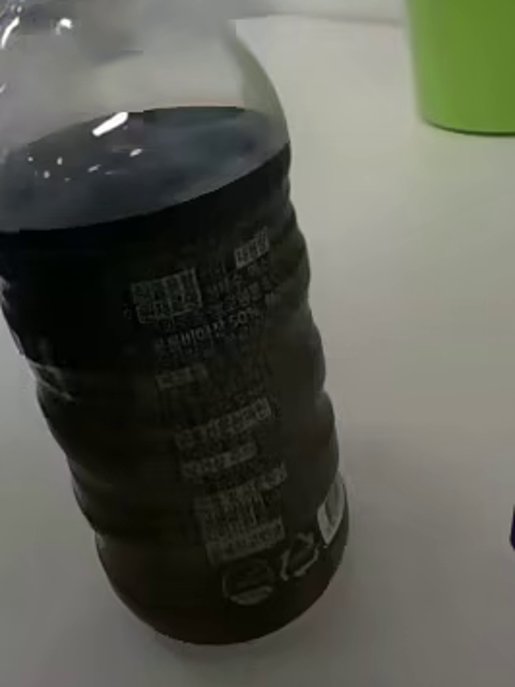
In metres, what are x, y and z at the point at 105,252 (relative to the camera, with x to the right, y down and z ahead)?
(-0.027, -0.016, 0.133)

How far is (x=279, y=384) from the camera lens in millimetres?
162

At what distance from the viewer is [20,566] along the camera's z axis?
0.741 ft

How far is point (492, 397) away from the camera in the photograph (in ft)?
0.84

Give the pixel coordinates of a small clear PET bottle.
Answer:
(140, 238)

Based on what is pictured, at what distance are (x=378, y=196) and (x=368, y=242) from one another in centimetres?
5.7

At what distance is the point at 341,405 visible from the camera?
0.27 meters

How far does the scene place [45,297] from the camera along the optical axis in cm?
14.1

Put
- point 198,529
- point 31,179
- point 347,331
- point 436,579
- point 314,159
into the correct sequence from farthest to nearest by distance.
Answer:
point 314,159 → point 347,331 → point 436,579 → point 198,529 → point 31,179

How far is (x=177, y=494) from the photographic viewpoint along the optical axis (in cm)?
16.4

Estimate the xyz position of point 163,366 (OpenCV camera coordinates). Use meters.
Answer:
(-0.018, 0.004, 0.146)

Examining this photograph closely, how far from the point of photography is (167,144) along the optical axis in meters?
0.13

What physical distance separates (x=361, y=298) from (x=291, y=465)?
16.2 centimetres

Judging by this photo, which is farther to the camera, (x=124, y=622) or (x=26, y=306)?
(x=124, y=622)

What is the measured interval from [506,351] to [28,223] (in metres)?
0.20

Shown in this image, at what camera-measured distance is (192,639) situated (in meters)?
0.19

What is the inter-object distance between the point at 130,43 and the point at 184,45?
0.038 feet

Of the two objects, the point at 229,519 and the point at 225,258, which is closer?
the point at 225,258
